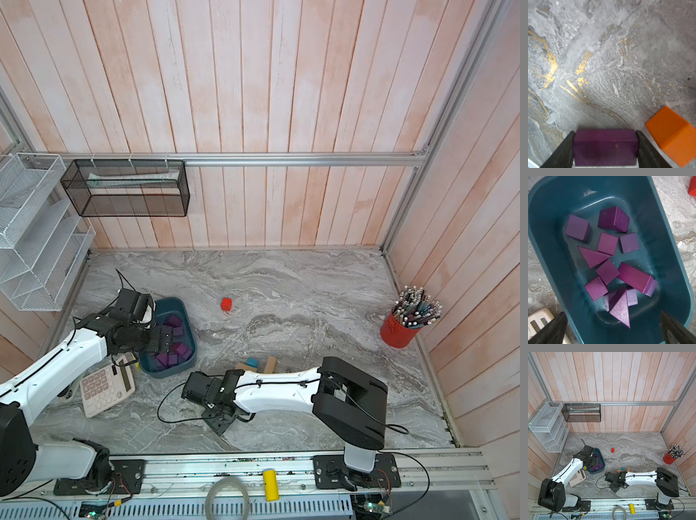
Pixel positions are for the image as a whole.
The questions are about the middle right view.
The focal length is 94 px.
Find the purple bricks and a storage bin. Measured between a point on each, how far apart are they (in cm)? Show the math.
Purple bricks: pixel (577, 230), depth ≈ 14.4 cm
Storage bin: pixel (546, 234), depth ≈ 13.4 cm
Offset in the image plane ≈ 4.1 cm
Depth offset = 14.4 - 13.4 = 1.0 cm
Distance = sqrt(offset in the image plane^2 + depth offset^2) = sqrt(4.1^2 + 1.0^2) = 4.2 cm
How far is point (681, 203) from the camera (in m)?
0.188
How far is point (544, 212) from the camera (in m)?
0.128
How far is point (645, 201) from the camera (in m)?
0.134
